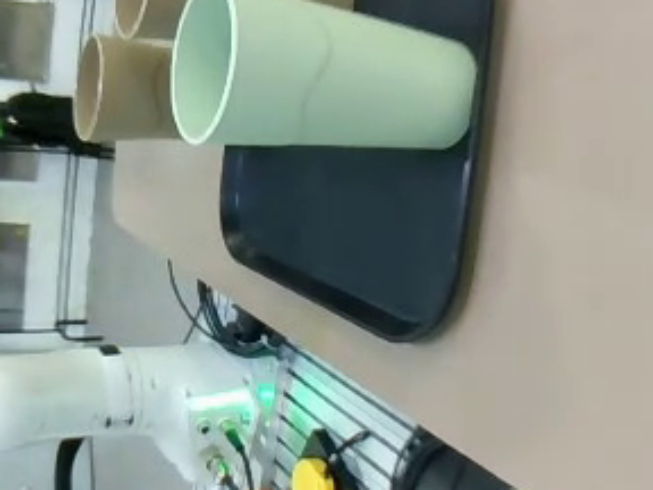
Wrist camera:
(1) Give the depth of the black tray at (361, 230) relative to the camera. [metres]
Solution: Looks like 0.566m.
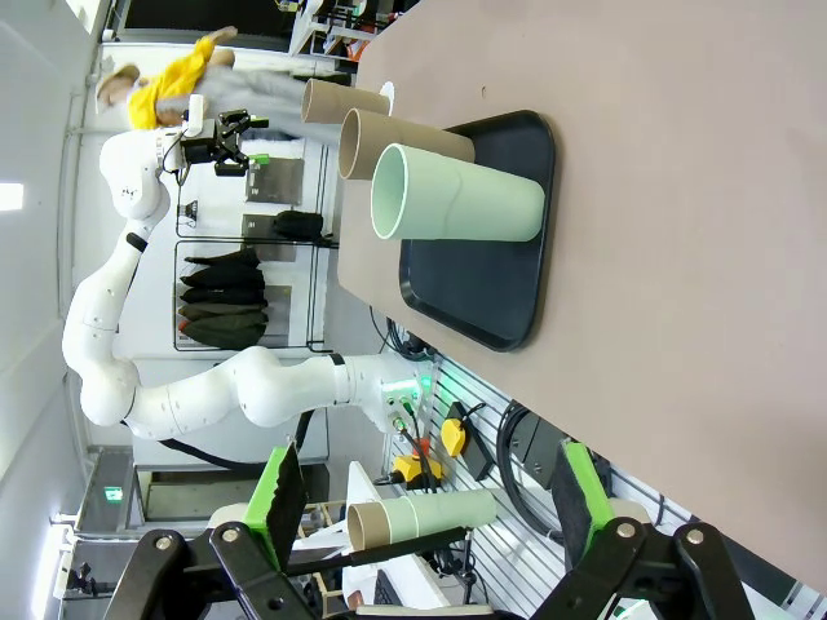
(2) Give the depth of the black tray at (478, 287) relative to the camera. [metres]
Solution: Looks like 0.565m.
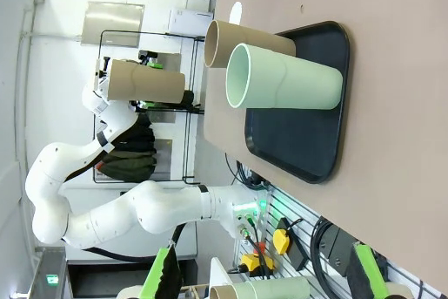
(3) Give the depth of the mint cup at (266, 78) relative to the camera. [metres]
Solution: Looks like 0.383m.
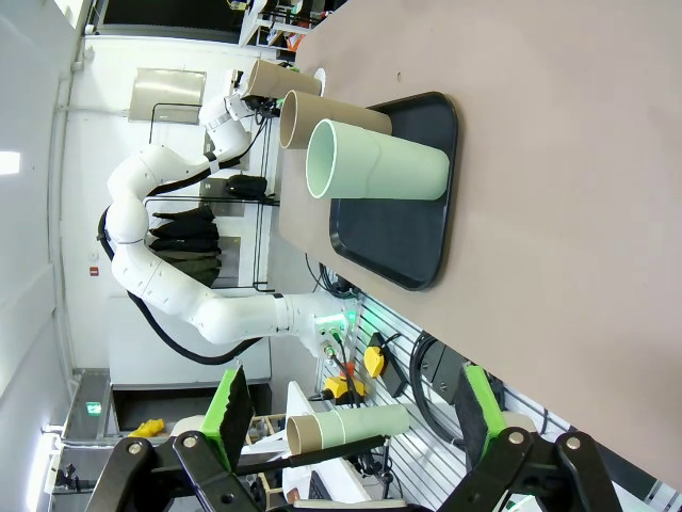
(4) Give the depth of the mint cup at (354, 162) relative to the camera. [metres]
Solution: Looks like 0.382m.
